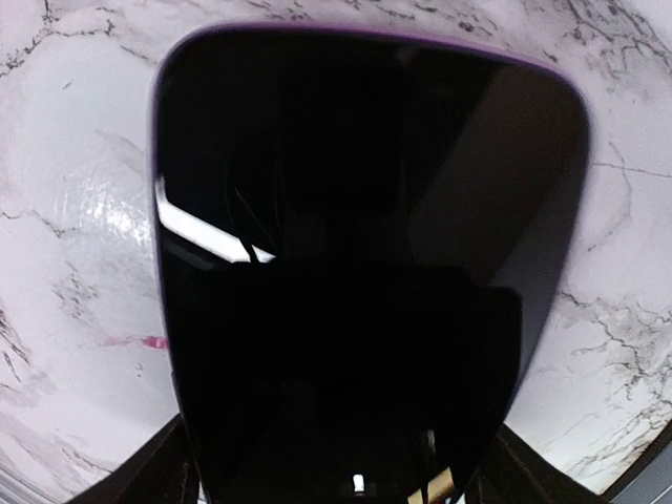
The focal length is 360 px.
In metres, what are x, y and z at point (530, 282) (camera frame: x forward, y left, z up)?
(0.078, -0.049, -0.008)

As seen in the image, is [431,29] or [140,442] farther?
[140,442]

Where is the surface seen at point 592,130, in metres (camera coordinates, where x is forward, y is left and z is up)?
(0.067, -0.063, 0.028)

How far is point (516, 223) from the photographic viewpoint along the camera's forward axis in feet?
0.238

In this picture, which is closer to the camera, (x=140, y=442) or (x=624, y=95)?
(x=624, y=95)

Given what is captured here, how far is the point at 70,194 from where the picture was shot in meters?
0.071

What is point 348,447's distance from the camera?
8.8 centimetres

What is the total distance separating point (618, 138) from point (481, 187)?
0.044 m

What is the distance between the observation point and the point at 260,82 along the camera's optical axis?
0.206ft

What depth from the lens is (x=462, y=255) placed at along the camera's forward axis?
0.241 ft

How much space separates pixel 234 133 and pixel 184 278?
32 millimetres

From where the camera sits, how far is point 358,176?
68 mm

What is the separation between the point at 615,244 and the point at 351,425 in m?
0.086

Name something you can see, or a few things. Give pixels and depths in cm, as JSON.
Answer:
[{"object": "black phone", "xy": [356, 261], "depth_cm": 7.3}]

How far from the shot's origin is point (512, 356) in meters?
0.084

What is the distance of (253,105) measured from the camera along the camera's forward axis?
64mm

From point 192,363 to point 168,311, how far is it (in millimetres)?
14
